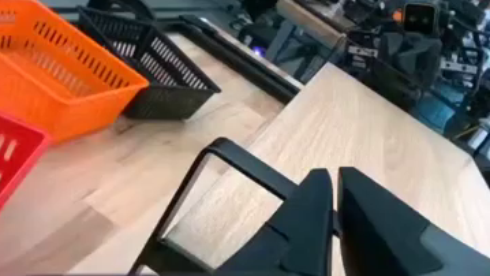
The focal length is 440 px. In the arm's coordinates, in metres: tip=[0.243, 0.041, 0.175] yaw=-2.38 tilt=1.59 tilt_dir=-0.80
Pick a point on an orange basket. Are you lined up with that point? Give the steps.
Orange basket: at (10, 64)
Spot straight below the gripper: below the image
Offset right in the image ≈ -0.175 m
Offset up in the image ≈ 0.218 m
Image right, in the arm's axes = (cos(yaw), sin(yaw)) = (cos(-2.38), sin(-2.38)) = (-0.724, -0.690)
Image up, in the arm's axes = (-sin(yaw), cos(yaw)) = (0.690, -0.724)
Move = offset right * image right + offset up * image up = -0.175 * (-0.724, -0.690) + 0.218 * (0.690, -0.724) = (0.277, -0.037) m
Target = tip + move = (0.243, 0.041) + (0.277, -0.037) = (0.520, 0.004) m
Distance to move = sqrt(0.277^2 + (-0.037)^2) = 0.279 m
Lined up (within 0.02 m)? 0.279 >= 0.02, so no
